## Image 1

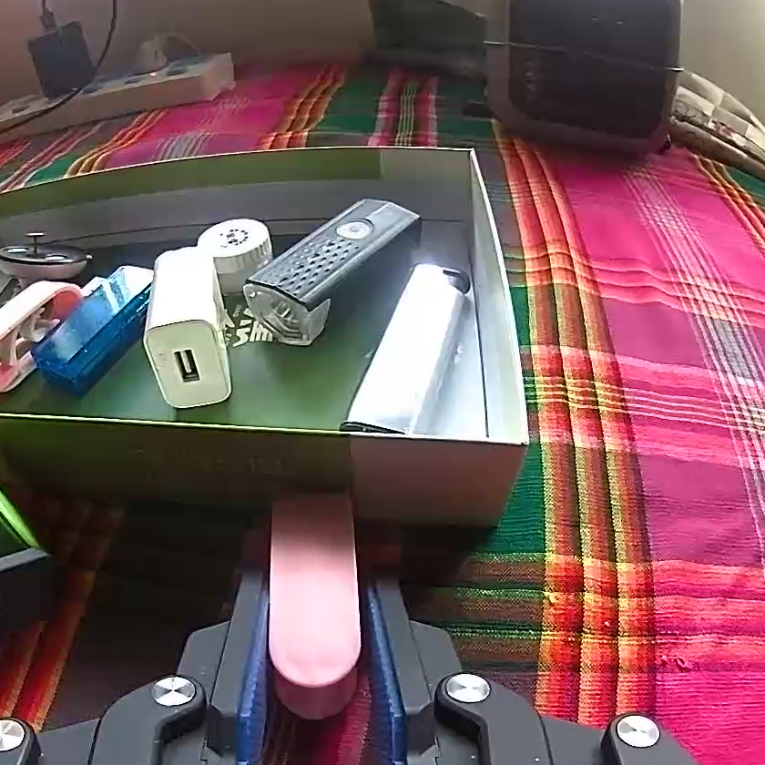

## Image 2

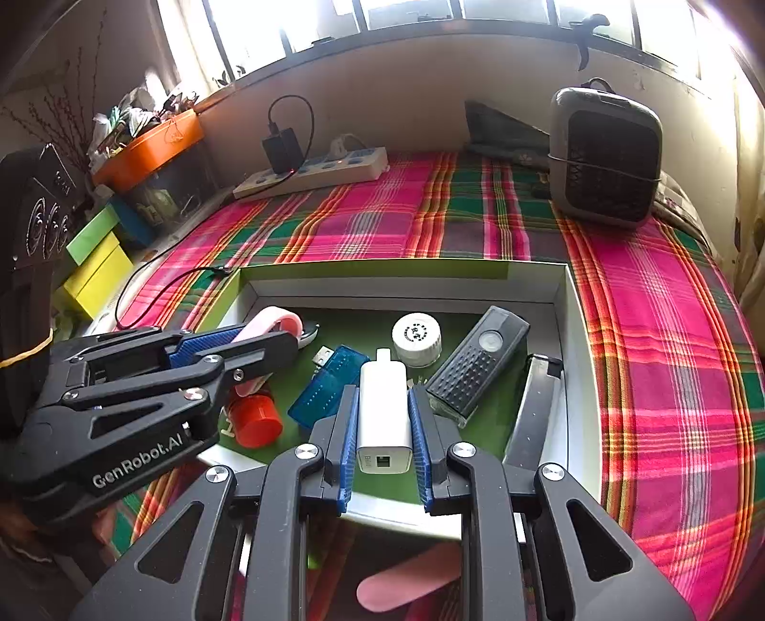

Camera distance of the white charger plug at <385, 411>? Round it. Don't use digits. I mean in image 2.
Four inches.

